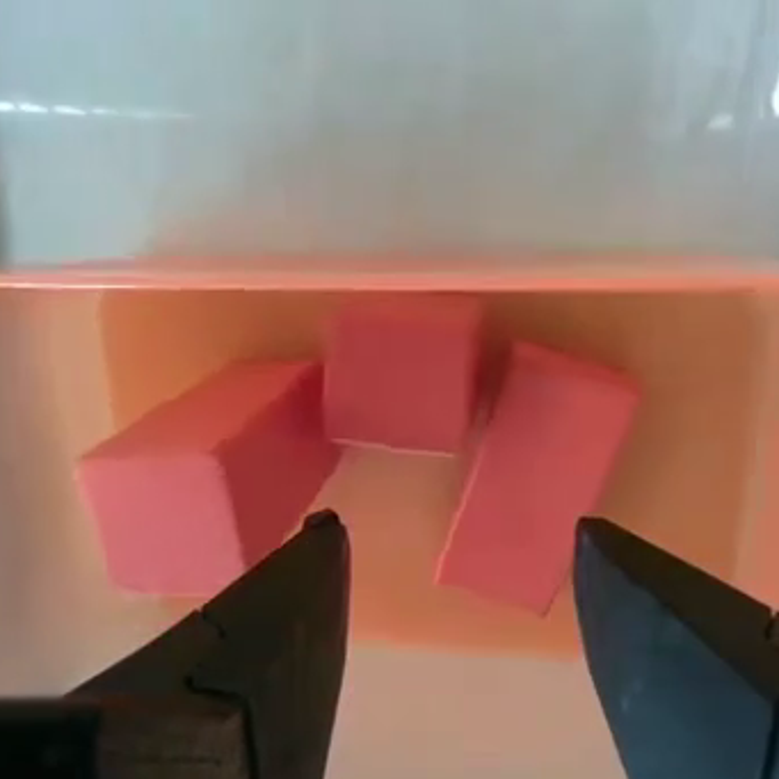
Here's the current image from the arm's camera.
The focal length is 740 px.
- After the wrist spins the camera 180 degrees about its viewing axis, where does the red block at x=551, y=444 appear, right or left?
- left
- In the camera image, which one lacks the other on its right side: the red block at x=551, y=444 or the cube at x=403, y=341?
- the red block
